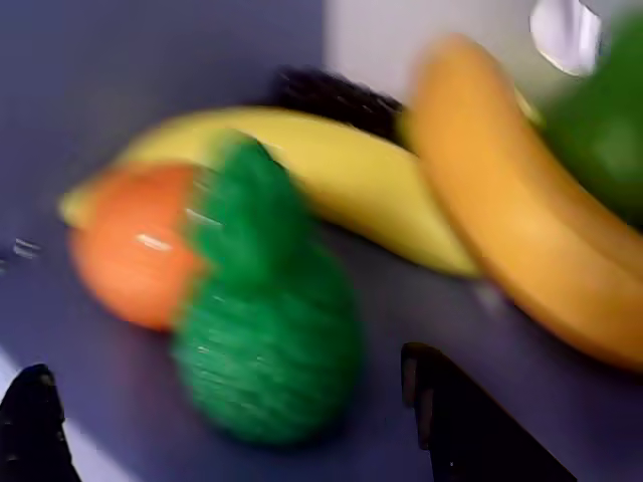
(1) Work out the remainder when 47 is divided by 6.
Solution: The remainder is 5.
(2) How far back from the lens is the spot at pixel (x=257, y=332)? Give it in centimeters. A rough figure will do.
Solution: Around 17 cm.
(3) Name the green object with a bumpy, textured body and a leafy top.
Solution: a toy pineapple
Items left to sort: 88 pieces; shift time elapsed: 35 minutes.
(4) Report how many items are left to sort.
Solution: 88 pieces
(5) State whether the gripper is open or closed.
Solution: The gripper is open.
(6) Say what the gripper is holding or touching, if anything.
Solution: nothing
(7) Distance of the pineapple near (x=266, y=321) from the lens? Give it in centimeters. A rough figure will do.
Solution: Around 17 cm.
